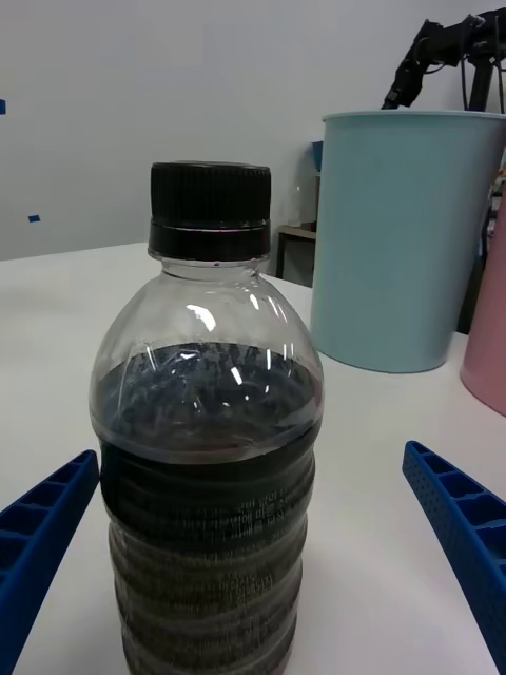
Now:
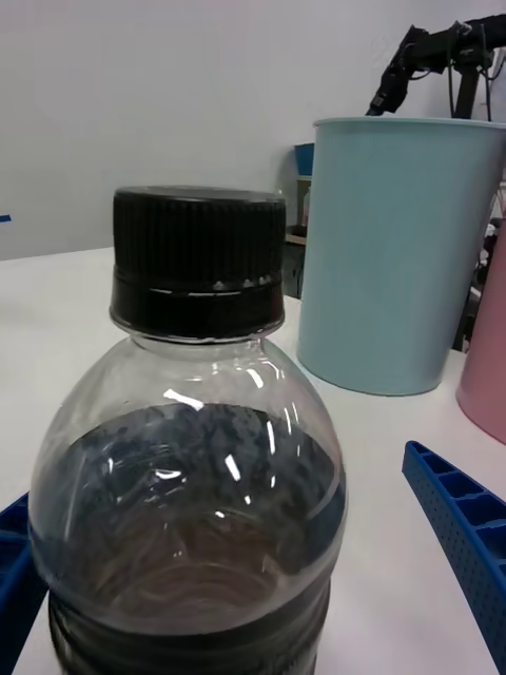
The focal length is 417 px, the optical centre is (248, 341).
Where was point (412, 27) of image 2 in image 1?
[427, 22]
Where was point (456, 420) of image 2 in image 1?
[458, 397]
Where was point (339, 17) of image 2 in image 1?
[357, 13]
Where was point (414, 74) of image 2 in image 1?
[429, 68]
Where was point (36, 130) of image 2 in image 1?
[61, 132]
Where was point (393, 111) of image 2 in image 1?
[408, 105]
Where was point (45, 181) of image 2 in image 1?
[70, 181]
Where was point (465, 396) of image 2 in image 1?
[468, 374]
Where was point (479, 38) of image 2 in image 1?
[492, 30]
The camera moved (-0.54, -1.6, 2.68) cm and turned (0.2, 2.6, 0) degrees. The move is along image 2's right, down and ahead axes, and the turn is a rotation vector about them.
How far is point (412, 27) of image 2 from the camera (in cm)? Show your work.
Same point in image 1: (427, 22)
Lens distortion: too large to triangulate
Estimated depth ~ 84.5 cm
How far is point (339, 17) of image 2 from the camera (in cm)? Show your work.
Same point in image 1: (357, 13)
Lens distortion: too large to triangulate
Estimated depth ~ 187.8 cm
